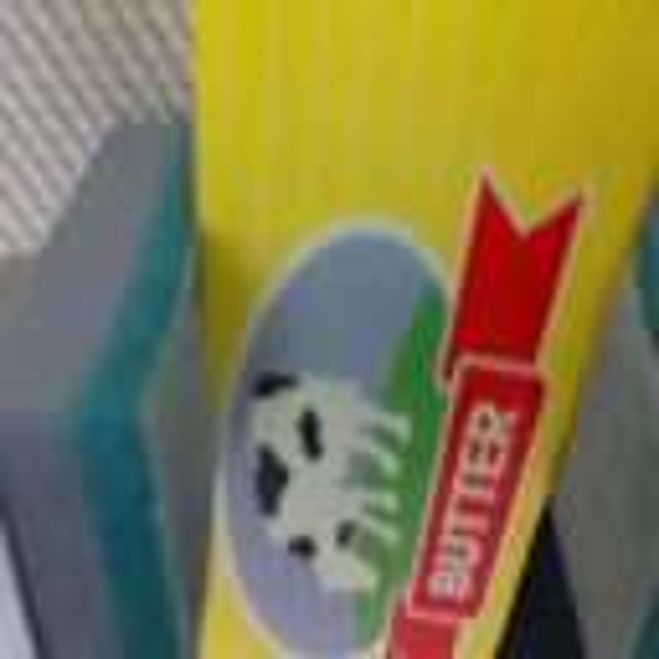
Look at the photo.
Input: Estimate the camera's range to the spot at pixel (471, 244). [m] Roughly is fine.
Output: 0.06m
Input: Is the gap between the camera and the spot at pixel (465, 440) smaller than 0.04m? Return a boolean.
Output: false
